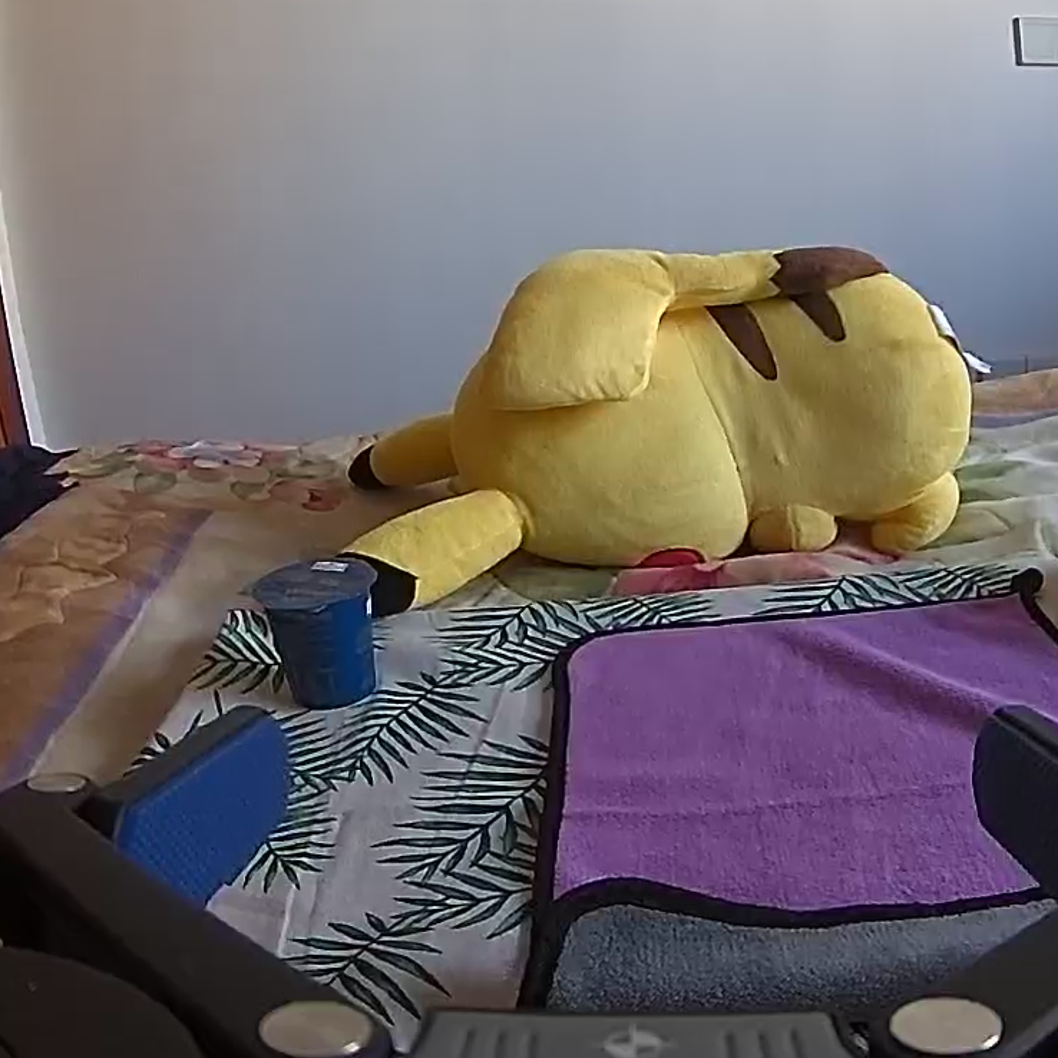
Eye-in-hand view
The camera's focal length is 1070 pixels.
- After mirroring the image left-to-right, is the blue cup on the left or right side?
- Right.
- Drawing a vertical line through the blue cup, how many of the yellow plush toy and the blue cup lie strictly to its right in the picture: none or one?
- One.
- Where would the purple towel at (x=783, y=766) land, bottom or top, once the image is given a quarter-turn clockwise?
- Bottom.
- If you index the photo as a matrix with rows counted from the top, does the blue cup sit in a later row than the yellow plush toy?
- Yes.
- Which side edge, left or right, would the purple towel at (x=783, y=766) leave the frame through if it took the shortest horizontal path out?
- Right.
